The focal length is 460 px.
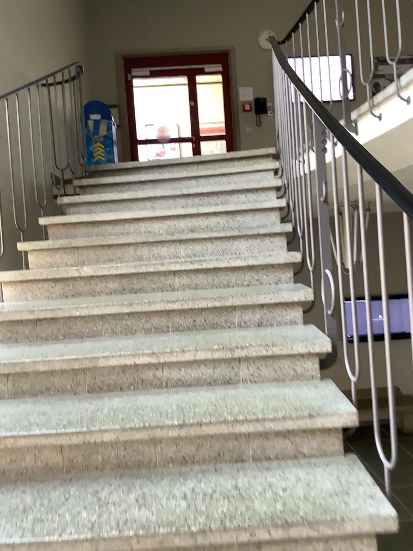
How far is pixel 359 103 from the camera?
8.91 feet

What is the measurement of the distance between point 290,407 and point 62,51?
475 cm

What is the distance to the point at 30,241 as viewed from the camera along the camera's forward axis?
9.86 ft

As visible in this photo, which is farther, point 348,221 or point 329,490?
point 348,221

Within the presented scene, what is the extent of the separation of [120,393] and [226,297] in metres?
0.71

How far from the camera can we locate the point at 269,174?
3.39m

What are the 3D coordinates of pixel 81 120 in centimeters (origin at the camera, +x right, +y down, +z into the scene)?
(-109, -131, 404)

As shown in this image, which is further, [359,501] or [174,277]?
[174,277]

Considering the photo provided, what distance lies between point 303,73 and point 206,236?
5.08 ft

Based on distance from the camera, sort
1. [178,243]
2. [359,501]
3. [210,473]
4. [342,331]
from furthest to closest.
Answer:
[178,243]
[342,331]
[210,473]
[359,501]

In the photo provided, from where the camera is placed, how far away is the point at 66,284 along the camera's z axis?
7.77 ft

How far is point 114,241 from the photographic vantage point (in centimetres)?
276

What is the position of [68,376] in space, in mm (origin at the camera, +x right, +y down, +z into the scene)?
(-541, 424, 1809)

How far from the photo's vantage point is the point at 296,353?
1740 millimetres

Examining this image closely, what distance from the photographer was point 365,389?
4.75 ft

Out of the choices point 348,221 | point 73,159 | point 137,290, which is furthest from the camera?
point 73,159

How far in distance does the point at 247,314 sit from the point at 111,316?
626mm

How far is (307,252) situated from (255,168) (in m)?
1.51

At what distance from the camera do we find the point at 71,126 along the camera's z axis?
403 cm

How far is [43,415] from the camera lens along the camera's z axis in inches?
63.7

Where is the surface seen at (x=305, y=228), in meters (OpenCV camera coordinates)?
(0.47, -0.19, 2.15)

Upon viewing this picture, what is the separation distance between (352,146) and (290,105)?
1.76 meters

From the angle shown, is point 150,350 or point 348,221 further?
point 150,350
